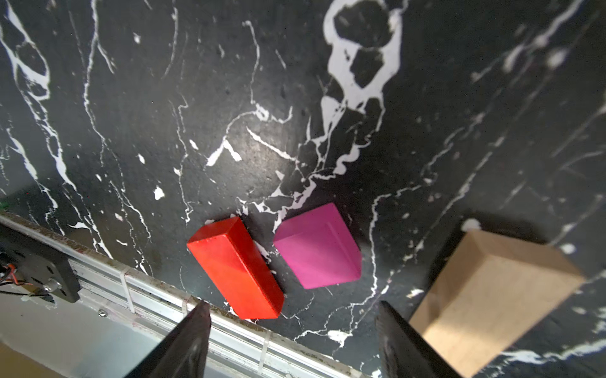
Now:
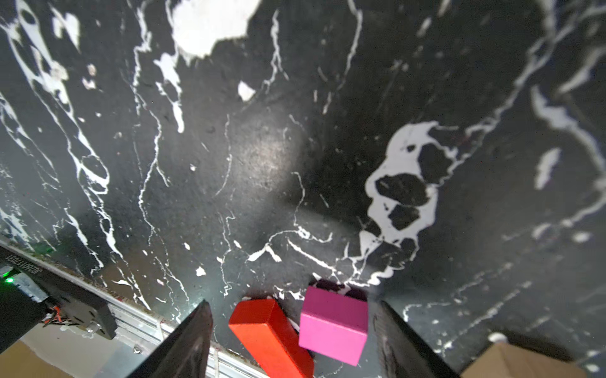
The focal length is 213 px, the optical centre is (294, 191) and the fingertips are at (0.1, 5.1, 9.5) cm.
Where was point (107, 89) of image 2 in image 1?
out of view
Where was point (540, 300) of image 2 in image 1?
[513, 163]
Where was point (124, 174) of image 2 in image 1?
[64, 65]
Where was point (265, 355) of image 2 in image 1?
[228, 279]
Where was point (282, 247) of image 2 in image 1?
[240, 139]
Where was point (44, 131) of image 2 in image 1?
out of view
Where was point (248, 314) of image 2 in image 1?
[208, 231]
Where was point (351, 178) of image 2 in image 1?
[308, 18]
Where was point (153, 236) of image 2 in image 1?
[105, 151]
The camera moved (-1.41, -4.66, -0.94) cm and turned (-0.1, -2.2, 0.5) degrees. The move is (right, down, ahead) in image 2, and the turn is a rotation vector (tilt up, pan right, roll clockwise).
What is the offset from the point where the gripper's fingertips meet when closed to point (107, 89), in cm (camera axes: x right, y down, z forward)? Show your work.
Match in image 1: out of view, so can't triangulate
Depth ≈ 9.0 cm
Right of the camera ≈ -7.9 cm
Down from the camera ≈ -4.0 cm
From the fingertips = (right, down, depth) - fingertips = (-7.9, -4.0, 9.0) - (0.1, 5.1, 9.5) = (-8.0, -9.1, -0.5) cm
Between the fingers? no
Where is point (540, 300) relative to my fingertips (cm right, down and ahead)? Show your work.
Match in image 1: (513, 163)
Lens distortion: small
Corrected for the turn = (513, 163) rotated by (0.1, 2.2, -0.5) degrees = (530, 159)
Shift in y = 159 - 300 = -141 px
Pixels from centre = 159 - 191 = -32 px
Depth = (focal length · move down - pixels from centre · move ahead) / shift = (213 · (-4.66) - (-32) · (-0.94)) / (-141) = (-992.58 - 30.08) / (-141) = -1022.66 / (-141) = 7.3 cm
Right of the camera ≈ 8.5 cm
Down from the camera ≈ 3.5 cm
From the fingertips = (right, down, depth) - fingertips = (8.5, 3.5, 7.3) - (0.1, 5.1, 9.5) = (8.4, -1.6, -2.2) cm
Between the fingers? no
